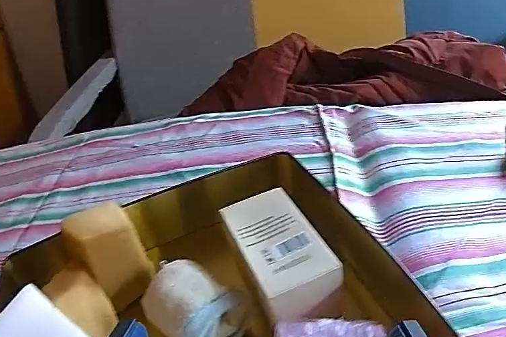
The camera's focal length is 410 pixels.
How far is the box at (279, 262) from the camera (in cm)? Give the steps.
Actual size ~ 5.2 cm
Edges: (251, 276), (323, 241)
Size in the image = sqrt((323 - 251)**2 + (276 - 241)**2) = 80 px
Depth = focal length * actual size / size in the image = 410 * 5.2 / 80 = 26.6 cm
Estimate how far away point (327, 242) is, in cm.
33.4
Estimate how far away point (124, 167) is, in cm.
48.9
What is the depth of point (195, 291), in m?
0.264
